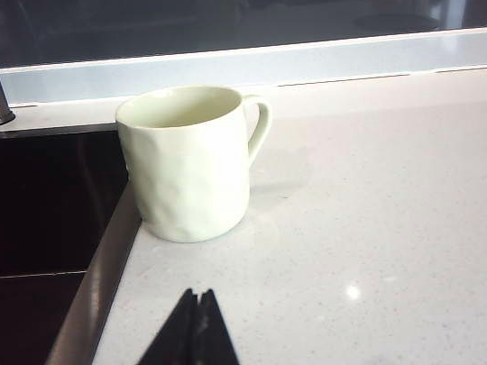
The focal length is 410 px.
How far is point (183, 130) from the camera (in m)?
0.247
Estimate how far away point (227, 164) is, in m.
0.274
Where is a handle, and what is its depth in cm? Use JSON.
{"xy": [263, 117], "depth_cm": 33.9}
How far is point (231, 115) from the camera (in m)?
0.263
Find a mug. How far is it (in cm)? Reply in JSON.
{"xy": [187, 149], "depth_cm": 25.2}
